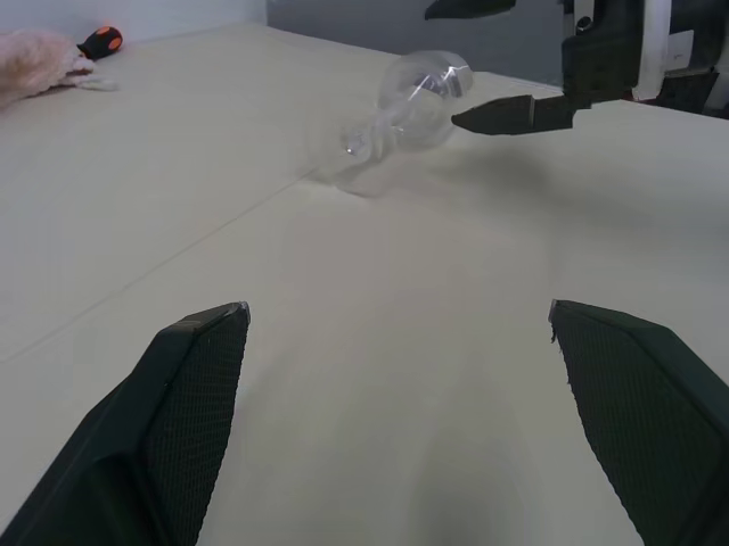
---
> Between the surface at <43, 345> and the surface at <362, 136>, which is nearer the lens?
The surface at <43, 345>.
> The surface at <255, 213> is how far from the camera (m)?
0.274 metres.
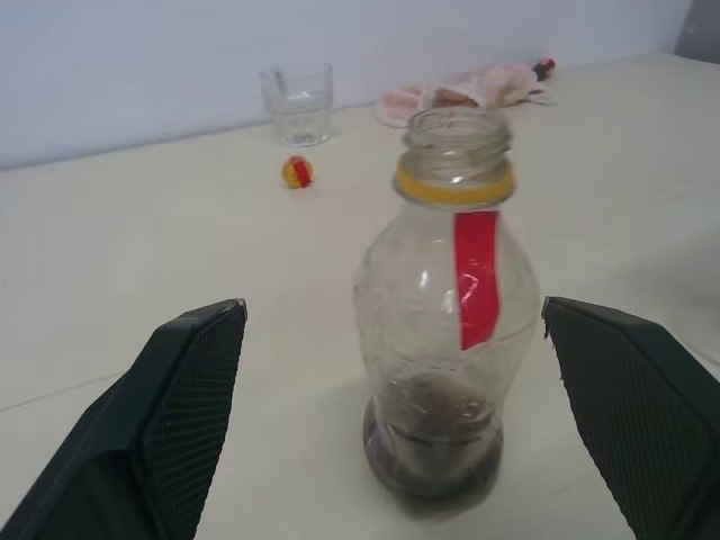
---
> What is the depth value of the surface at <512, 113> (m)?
0.553 metres.
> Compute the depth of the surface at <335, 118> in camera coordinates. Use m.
0.564 metres.
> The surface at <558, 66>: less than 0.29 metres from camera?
No.
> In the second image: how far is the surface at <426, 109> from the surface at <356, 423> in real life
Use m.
0.429 metres.
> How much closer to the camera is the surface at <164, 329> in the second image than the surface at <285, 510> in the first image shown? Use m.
0.056 metres.
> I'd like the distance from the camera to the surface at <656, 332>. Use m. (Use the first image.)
0.074 metres.
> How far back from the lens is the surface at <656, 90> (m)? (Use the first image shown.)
0.224 metres.
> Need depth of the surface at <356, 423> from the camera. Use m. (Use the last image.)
0.216 metres.
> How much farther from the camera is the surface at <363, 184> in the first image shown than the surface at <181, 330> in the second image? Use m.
0.232 metres.
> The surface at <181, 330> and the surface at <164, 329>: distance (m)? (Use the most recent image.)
0.003 metres.
